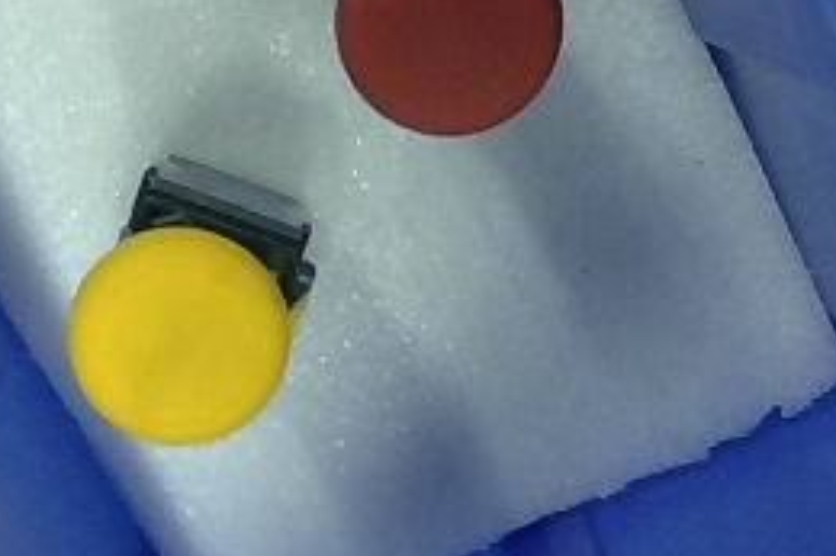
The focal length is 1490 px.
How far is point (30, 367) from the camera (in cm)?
34.0
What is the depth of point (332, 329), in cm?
33.5
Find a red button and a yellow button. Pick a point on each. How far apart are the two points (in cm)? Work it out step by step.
Red button: pixel (451, 8), depth ≈ 25.0 cm
Yellow button: pixel (181, 326), depth ≈ 25.7 cm
Gap across the image ≈ 7.1 cm
Depth gap = 25.7 - 25.0 = 0.7 cm
Straight-line distance = sqrt(gap across the image^2 + depth gap^2) = sqrt(7.1^2 + 0.7^2) = 7.1 cm
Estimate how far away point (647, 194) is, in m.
0.333
